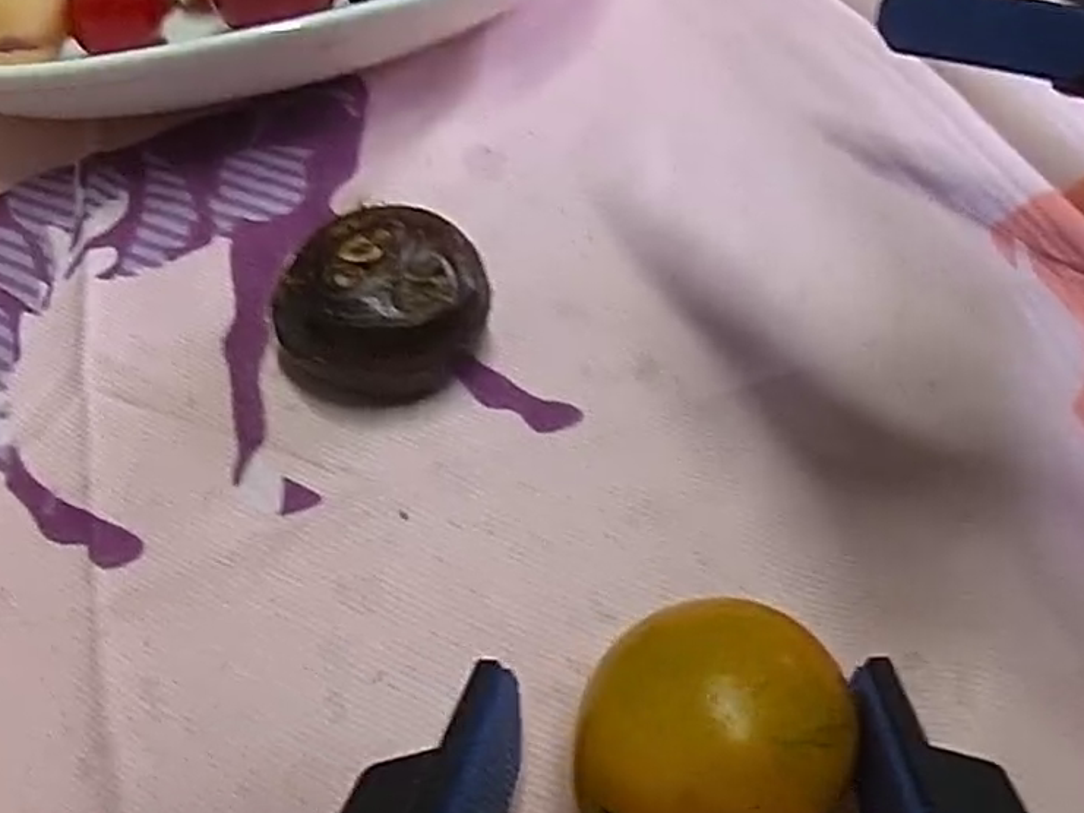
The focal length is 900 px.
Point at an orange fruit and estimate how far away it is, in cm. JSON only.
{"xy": [716, 739], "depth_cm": 10.5}
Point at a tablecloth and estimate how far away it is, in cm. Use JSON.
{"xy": [692, 203], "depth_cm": 21.1}
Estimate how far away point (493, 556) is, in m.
0.15
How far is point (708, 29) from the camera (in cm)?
26.6
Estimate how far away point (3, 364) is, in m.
0.15
